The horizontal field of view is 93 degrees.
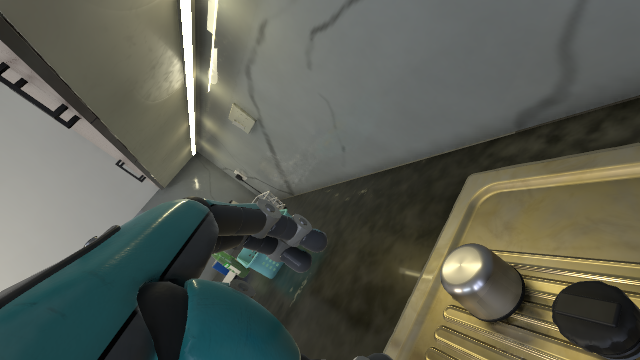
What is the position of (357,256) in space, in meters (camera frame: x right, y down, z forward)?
(0.077, 0.157, 0.630)

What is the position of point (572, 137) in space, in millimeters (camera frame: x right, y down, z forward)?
(314, -53, 382)

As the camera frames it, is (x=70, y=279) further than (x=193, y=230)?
No

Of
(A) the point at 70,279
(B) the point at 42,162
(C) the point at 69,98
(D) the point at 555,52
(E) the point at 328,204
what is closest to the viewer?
(A) the point at 70,279

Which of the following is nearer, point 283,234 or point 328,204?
point 283,234

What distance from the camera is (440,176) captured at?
0.570 meters

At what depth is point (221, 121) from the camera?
1239mm

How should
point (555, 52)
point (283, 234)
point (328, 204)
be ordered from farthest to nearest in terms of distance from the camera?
point (328, 204) > point (555, 52) > point (283, 234)

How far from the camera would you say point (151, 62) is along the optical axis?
0.681 m

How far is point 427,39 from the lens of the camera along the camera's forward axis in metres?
0.432

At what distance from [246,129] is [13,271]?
1.589 metres

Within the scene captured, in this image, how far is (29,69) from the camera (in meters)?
0.428

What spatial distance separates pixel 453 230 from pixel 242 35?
577 millimetres

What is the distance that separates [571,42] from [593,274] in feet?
0.808

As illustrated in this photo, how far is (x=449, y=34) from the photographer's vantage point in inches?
16.06

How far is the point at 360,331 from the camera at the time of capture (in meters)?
0.471

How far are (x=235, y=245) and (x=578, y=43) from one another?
42.0 centimetres

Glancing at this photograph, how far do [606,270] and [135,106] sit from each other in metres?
0.903

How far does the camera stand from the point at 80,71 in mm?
498

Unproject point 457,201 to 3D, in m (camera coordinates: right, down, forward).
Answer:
(0.216, 0.034, 0.482)

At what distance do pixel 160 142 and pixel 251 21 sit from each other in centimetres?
74.5

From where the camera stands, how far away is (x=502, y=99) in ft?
1.456
